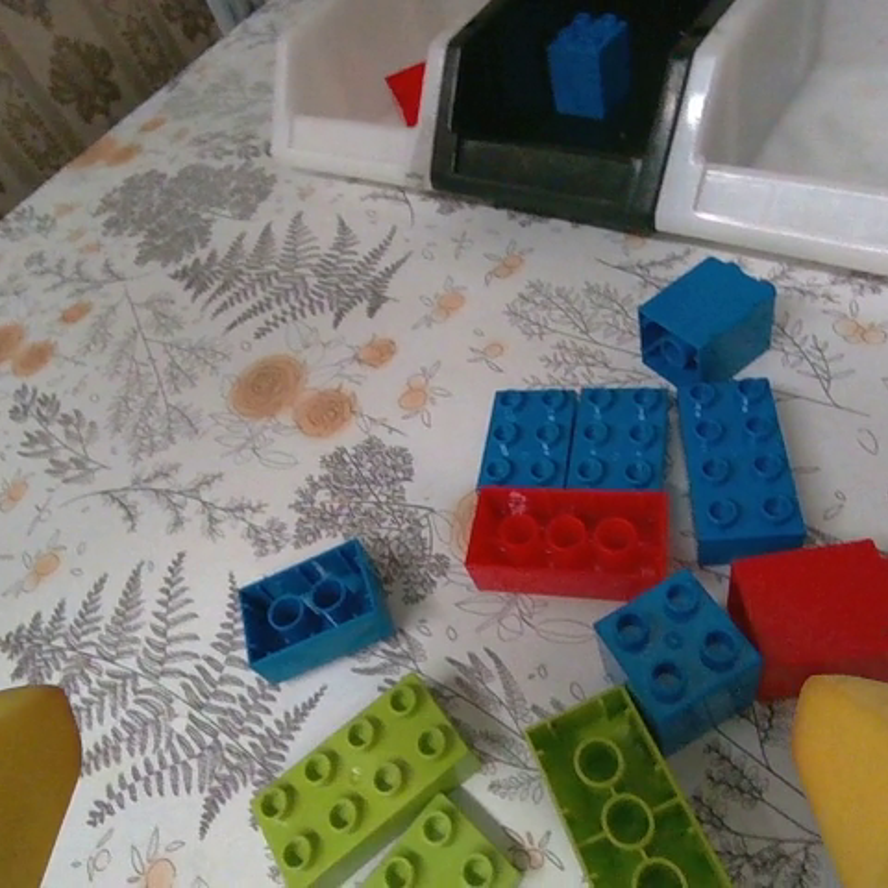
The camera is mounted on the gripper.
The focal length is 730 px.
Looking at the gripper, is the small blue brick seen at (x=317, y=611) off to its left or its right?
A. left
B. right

A

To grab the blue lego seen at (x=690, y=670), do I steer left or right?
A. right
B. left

A

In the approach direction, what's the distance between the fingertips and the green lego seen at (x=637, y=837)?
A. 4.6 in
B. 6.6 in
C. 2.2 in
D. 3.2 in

C

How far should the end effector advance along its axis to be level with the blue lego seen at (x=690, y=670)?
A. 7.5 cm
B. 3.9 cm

A

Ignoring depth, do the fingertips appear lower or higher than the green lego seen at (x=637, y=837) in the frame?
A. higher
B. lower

A

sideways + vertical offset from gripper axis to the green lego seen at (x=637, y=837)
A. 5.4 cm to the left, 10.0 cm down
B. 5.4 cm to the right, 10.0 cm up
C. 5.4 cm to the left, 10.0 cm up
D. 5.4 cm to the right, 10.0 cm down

D

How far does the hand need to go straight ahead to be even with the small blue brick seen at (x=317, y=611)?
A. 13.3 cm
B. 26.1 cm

A

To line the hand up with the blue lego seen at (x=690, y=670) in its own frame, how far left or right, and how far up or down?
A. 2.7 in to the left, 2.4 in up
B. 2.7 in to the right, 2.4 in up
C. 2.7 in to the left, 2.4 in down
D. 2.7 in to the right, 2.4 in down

D

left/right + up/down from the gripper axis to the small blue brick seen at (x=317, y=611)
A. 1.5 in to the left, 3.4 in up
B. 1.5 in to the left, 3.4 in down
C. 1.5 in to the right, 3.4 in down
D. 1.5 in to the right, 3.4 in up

B

